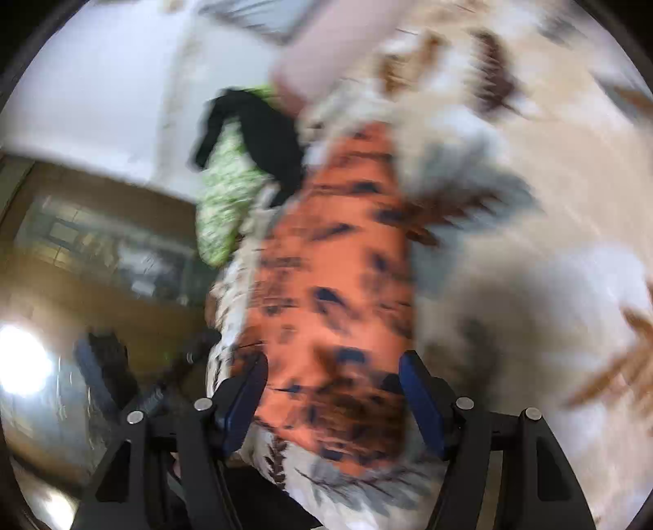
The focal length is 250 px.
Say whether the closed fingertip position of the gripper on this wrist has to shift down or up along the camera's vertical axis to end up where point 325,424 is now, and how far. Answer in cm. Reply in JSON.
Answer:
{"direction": "down", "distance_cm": 4.6}

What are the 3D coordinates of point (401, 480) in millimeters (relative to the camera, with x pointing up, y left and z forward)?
(-125, -46, 122)

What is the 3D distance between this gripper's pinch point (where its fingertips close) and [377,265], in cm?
6.3

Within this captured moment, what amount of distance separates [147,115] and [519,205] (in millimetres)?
1302

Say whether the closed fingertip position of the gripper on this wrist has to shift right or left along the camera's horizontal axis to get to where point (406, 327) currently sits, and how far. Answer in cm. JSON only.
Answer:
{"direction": "right", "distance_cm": 4.3}

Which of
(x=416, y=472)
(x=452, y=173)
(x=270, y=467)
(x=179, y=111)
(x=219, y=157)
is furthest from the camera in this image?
(x=179, y=111)

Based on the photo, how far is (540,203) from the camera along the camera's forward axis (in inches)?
4.14

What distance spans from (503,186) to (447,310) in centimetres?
9.3

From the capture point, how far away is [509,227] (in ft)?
0.398

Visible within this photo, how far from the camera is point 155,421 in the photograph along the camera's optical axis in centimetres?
6.4

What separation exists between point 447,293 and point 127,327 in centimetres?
125.6

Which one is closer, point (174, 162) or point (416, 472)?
point (416, 472)

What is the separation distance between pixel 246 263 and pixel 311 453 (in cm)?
47.8

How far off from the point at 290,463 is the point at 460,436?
0.243 meters

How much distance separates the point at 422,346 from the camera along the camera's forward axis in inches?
6.07

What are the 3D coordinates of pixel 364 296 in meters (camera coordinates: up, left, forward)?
(-0.006, -0.020, 0.151)

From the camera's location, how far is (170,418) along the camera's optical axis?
0.221 ft

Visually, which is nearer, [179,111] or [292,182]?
[292,182]

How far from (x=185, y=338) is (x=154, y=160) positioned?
943mm

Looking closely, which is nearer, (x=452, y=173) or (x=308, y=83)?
(x=452, y=173)

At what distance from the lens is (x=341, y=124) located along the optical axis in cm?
36.6

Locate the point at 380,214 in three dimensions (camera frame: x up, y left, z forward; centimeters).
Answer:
(5.0, -3.4, 16.5)

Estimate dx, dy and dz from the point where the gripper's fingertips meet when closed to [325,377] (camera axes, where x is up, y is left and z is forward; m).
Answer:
(-0.020, 0.005, 0.020)

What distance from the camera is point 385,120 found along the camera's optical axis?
0.887 feet

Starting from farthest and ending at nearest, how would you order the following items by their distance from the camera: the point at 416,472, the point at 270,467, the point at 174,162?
the point at 174,162 > the point at 270,467 > the point at 416,472

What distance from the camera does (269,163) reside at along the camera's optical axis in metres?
0.489

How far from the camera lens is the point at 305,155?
1.523 feet
